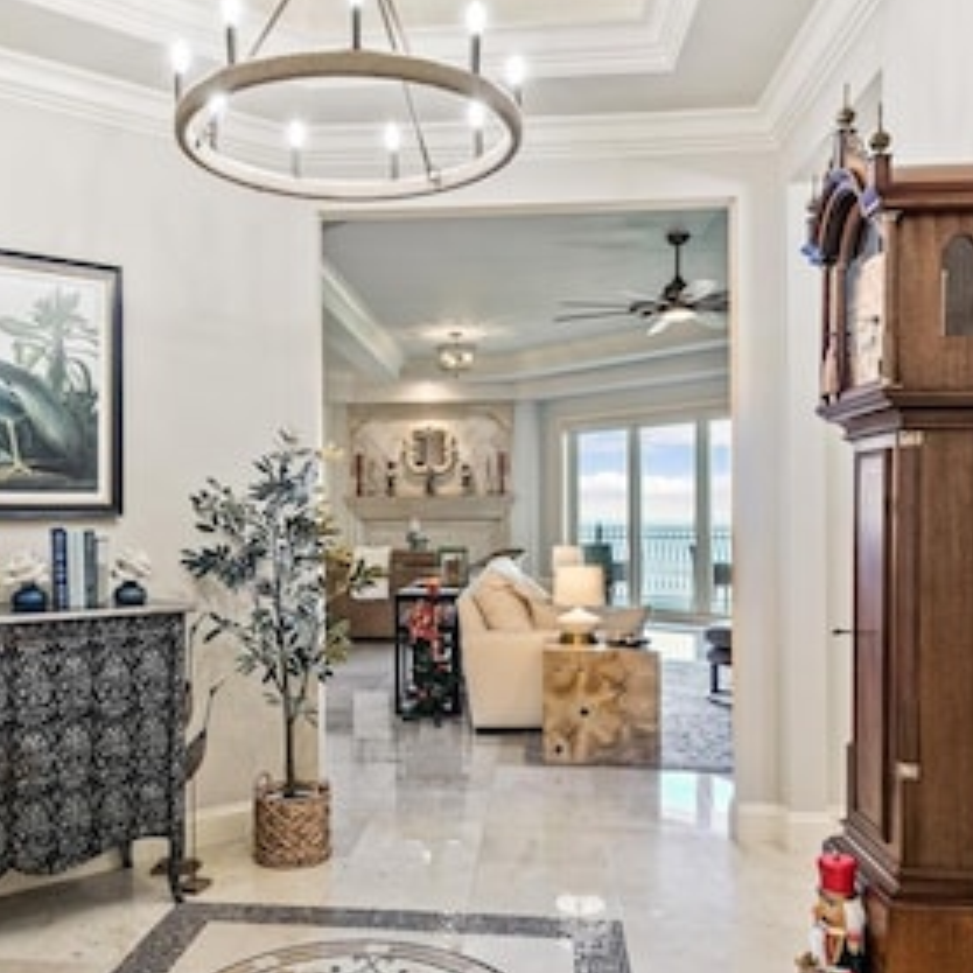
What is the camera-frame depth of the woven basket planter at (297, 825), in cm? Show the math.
Edge pixels: (288, 783), (288, 870)
Actual size parallel to the image plane: about 31.7 cm
Apparent size = 870 - 783 = 87 px
Focal length: about 1020 px
Depth = focal length * actual size / apparent size = 1020 * 31.7 / 87 = 371.7 cm
